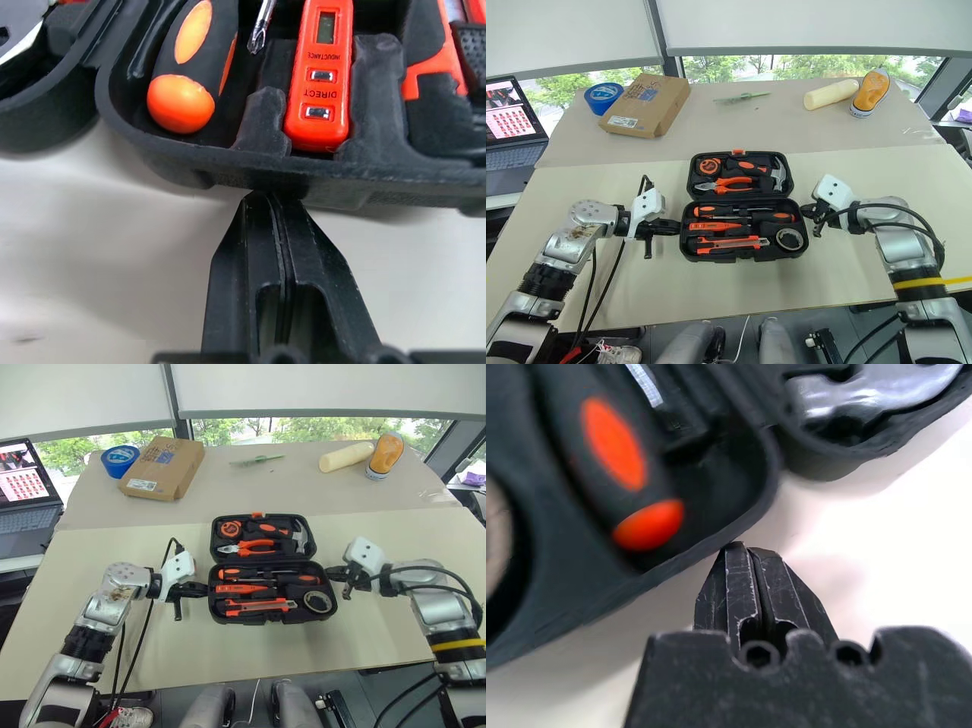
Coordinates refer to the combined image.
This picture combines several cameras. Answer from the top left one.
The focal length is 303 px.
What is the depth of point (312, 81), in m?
0.093
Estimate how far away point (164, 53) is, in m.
0.103
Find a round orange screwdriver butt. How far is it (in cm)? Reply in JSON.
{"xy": [180, 103], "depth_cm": 9.7}
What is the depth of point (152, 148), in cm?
7.8
